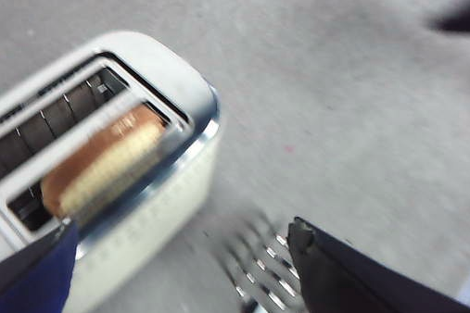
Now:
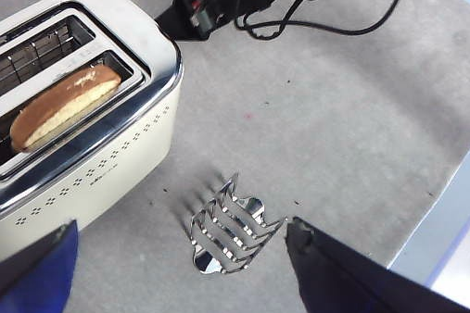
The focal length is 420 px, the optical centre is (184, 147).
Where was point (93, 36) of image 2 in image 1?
[126, 86]
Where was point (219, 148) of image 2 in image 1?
[260, 185]
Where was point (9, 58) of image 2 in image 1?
[42, 114]
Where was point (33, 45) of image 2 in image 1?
[66, 99]
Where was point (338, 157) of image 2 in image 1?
[391, 189]
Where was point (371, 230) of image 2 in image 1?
[434, 269]
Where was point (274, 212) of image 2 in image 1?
hidden
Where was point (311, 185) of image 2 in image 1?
[363, 221]
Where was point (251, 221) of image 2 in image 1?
hidden
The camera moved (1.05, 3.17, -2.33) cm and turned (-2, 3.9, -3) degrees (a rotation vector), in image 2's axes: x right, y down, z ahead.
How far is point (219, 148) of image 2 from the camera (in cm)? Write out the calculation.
Same point in image 1: (260, 185)
Lens distortion: small
With the camera's turn undone = (260, 185) rotated by (2, -3.9, 3) degrees = (229, 173)
Disparity in y = 173 - 148 = 25 px
Pixels from centre = 173 - 147 = 26 px
Depth = (focal length × move down - pixels from centre × move ahead) / disparity = (420 × 3.17 - 26 × (-2.33)) / 25 = (1331.4 - (-60.58)) / 25 = 1391.98 / 25 = 55.7 cm
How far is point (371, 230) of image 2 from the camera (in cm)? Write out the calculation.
Same point in image 1: (434, 269)
Lens distortion: small
With the camera's turn undone = (434, 269) rotated by (2, -3.9, 3) degrees = (389, 261)
Disparity in y = 261 - 230 = 31 px
Pixels from centre = 261 - 147 = 114 px
Depth = (focal length × move down - pixels from centre × move ahead) / disparity = (420 × 3.17 - 114 × (-2.33)) / 31 = (1331.4 - (-265.62)) / 31 = 1597.02 / 31 = 51.5 cm
